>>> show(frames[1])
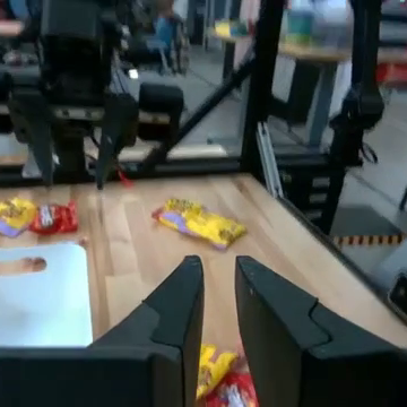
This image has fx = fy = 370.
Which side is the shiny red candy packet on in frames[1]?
Left.
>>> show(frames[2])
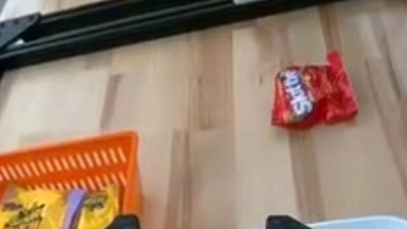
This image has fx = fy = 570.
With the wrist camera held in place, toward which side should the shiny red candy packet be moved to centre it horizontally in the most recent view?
Left.
